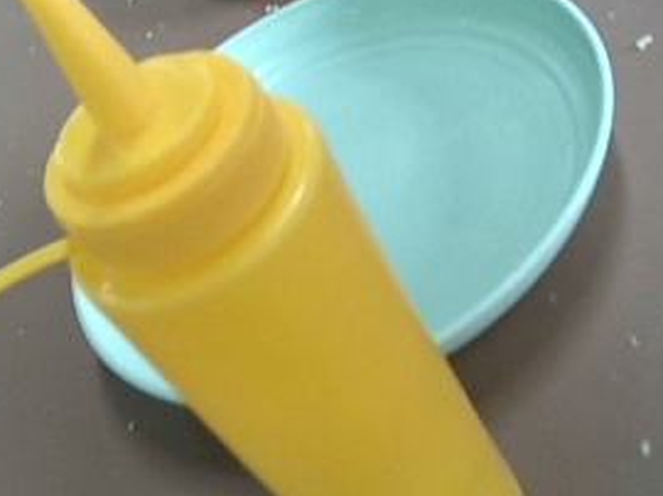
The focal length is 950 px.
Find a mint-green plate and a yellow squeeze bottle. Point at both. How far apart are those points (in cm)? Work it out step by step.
Mint-green plate: pixel (455, 84), depth ~ 34.8 cm
Yellow squeeze bottle: pixel (219, 236), depth ~ 13.9 cm
Offset in the image plane ~ 9.5 cm
Depth offset = 34.8 - 13.9 = 20.9 cm
Total distance = sqrt(offset in the image plane**2 + depth offset**2) = sqrt(9.5**2 + 20.9**2) = 23.0 cm
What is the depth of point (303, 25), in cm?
39.2
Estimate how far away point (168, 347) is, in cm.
15.0
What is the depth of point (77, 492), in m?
0.316
